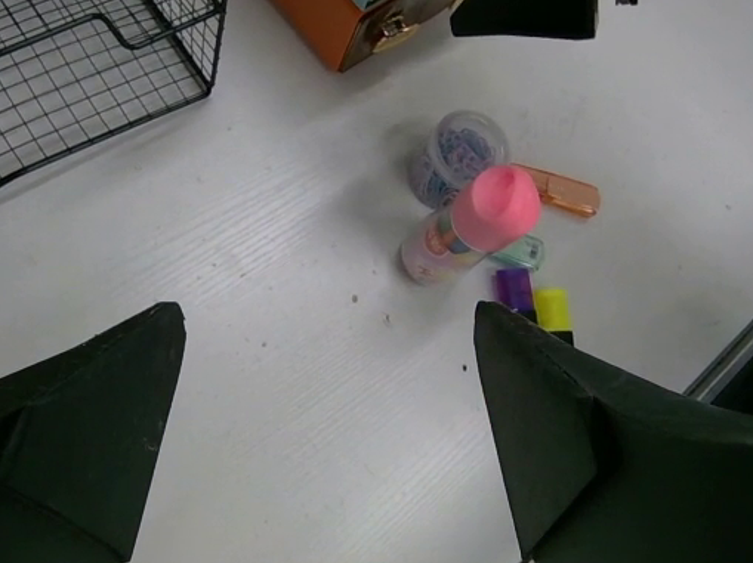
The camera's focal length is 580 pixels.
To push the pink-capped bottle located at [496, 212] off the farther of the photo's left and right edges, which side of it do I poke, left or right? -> right
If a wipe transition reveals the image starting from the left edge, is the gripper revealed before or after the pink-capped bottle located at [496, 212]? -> before
